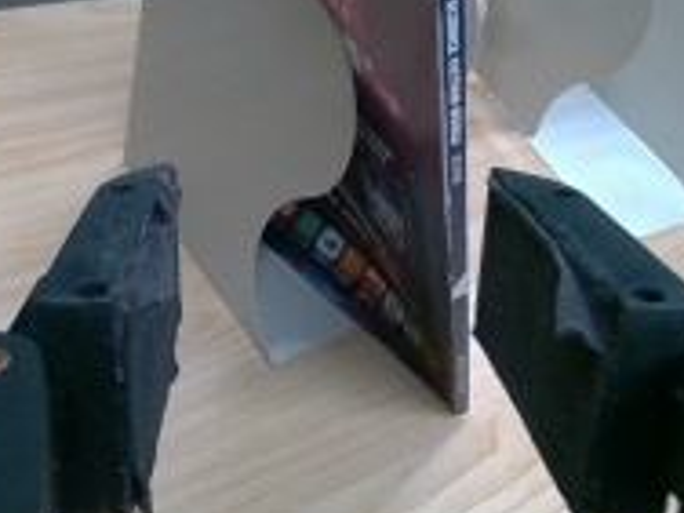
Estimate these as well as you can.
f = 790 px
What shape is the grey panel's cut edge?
Curved and wavy
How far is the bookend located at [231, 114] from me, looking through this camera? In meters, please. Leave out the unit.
0.298
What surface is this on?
A light wood-grain surface
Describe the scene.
A thin, dark-covered book stands upright beside a pale grey panel with a curved cutout, on a light wood-grain surface. Another pale panel is in the background at the right. Two black gripper fingers are in the foreground, one on each side.
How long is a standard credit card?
A standard credit card is about 85.6 mm long.
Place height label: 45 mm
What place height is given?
The place height given is 45 mm.
